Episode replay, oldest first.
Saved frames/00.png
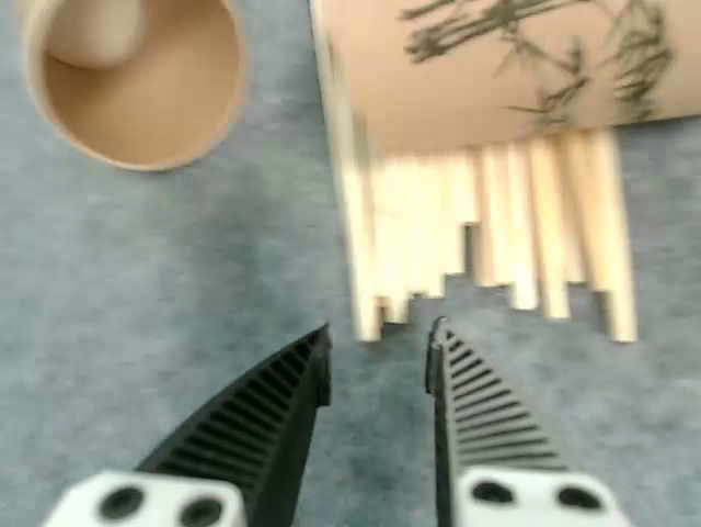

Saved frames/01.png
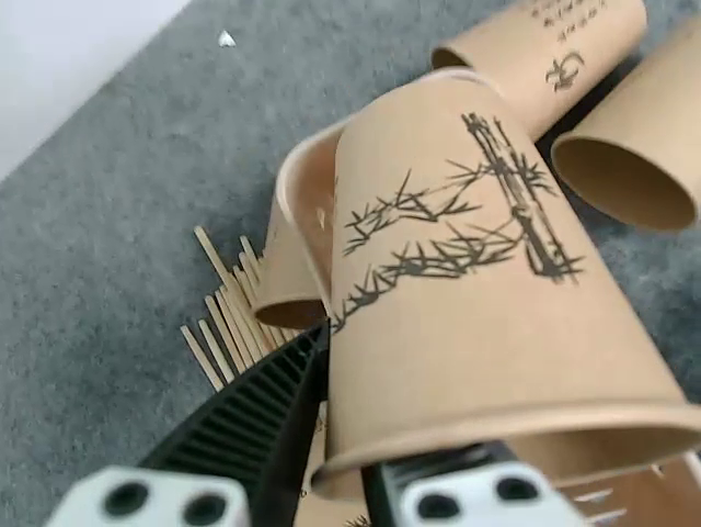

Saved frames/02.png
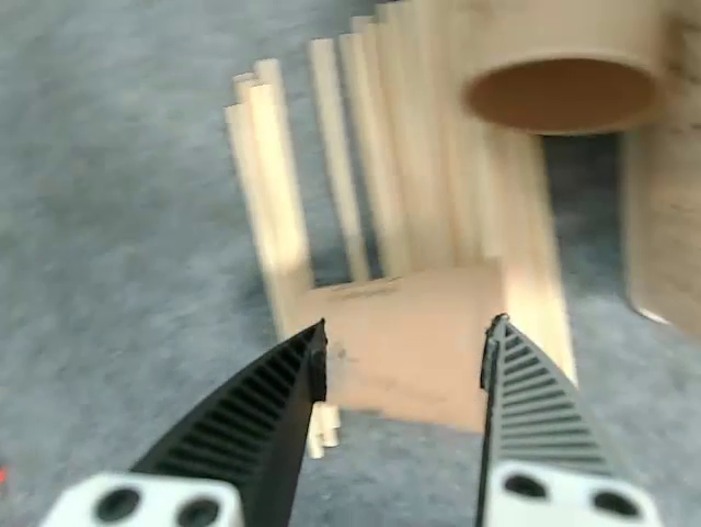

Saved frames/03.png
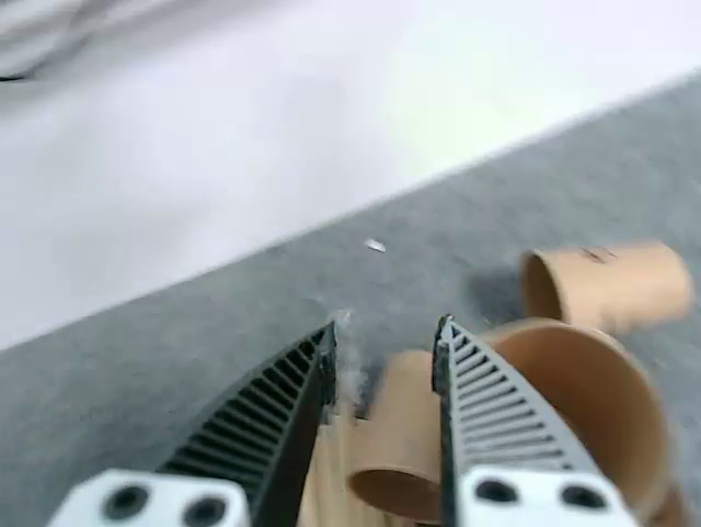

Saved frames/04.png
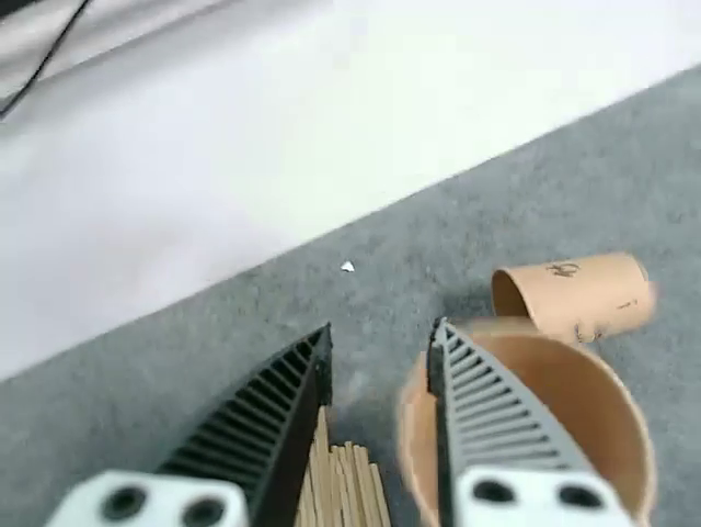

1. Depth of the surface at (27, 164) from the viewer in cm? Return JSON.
{"answer_cm": 32.2}
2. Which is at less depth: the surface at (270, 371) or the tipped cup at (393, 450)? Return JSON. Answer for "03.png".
{"answer": "surface at (270, 371)"}
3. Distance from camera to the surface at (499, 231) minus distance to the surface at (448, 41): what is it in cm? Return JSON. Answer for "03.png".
{"answer_cm": 6.3}
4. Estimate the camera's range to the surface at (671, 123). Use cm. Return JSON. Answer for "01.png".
{"answer_cm": 21.0}
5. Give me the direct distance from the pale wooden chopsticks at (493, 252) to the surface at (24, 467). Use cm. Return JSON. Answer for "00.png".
{"answer_cm": 22.1}
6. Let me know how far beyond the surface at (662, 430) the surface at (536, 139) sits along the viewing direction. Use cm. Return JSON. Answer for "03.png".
{"answer_cm": 29.6}
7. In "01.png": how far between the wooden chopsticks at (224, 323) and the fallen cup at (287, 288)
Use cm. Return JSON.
{"answer_cm": 10.7}
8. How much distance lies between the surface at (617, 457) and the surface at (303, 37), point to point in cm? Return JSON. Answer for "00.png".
{"answer_cm": 17.2}
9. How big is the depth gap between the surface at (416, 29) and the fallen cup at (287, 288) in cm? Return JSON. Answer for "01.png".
{"answer_cm": 7.5}
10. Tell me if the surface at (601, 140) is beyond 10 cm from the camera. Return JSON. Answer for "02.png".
{"answer": true}
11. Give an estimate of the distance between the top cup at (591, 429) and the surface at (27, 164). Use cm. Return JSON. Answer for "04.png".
{"answer_cm": 35.3}
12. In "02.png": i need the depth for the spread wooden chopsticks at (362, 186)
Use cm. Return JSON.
{"answer_cm": 24.1}
